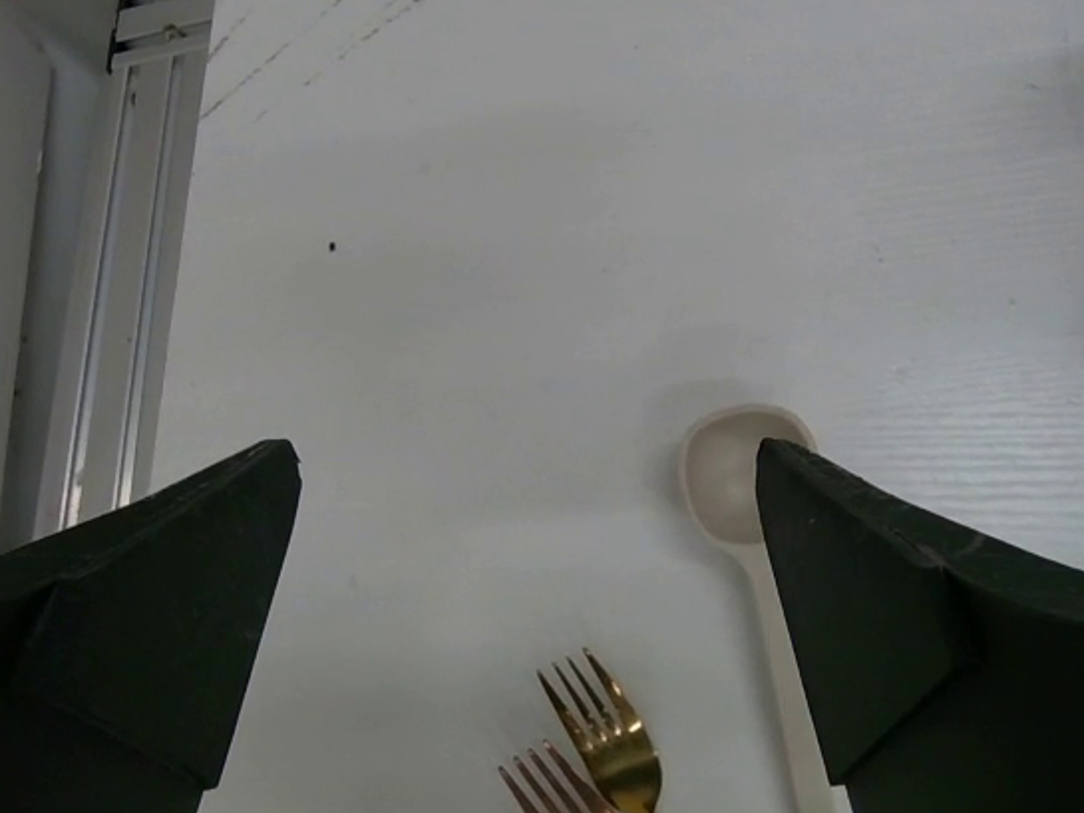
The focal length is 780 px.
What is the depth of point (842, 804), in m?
0.11
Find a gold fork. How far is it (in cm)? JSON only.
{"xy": [613, 744], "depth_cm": 25.7}
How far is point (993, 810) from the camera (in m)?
0.07
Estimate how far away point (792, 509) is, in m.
0.13
